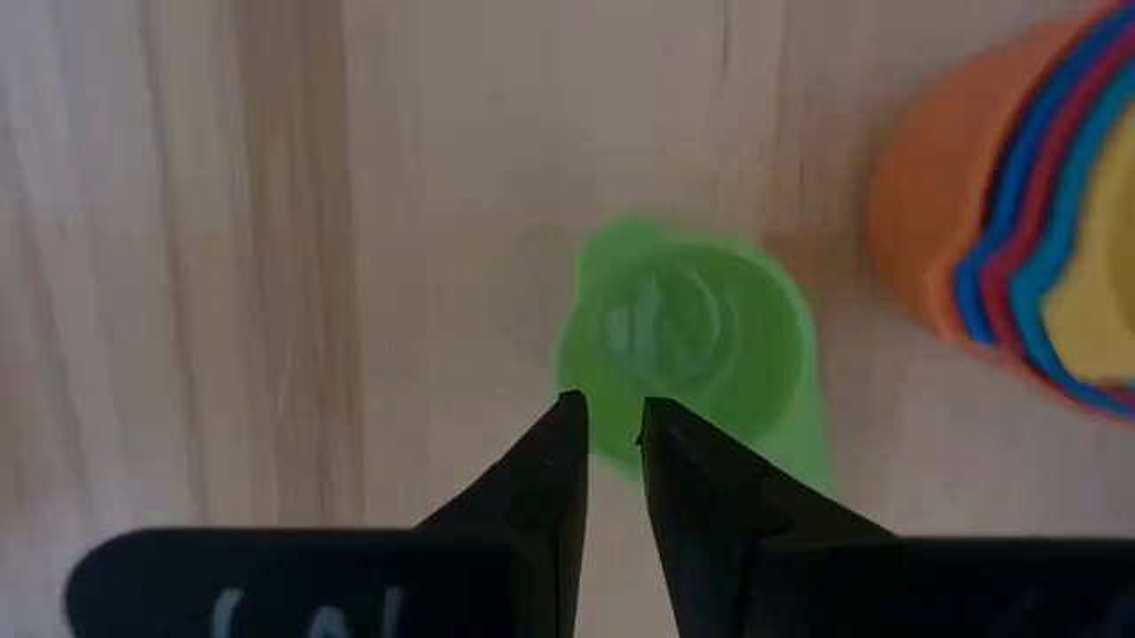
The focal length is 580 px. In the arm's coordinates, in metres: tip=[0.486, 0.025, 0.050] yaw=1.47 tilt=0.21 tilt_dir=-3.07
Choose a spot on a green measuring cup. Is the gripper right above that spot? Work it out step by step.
Green measuring cup: pixel (697, 346)
Going straight down, the gripper lands at: (616, 375)
Error right in the picture: about 0.021 m
Error up in the picture: about 0.007 m
Picture right, in the arm's axes = (cos(yaw), sin(yaw)) = (cos(1.47), sin(1.47)) = (0.101, 0.995)
Picture up, in the arm's axes = (-sin(yaw), cos(yaw)) = (-0.995, 0.101)
Move = error right * picture right + error up * picture up = 0.021 * (0.101, 0.995) + 0.007 * (-0.995, 0.101) = (-0.005, 0.022) m
Target = tip + move = (0.486, 0.025) + (-0.005, 0.022) = (0.481, 0.047) m
Distance to move = sqrt((-0.005)^2 + 0.022^2) = 0.023 m
Lined up (within 0.02 m)? 0.023 >= 0.02, so no
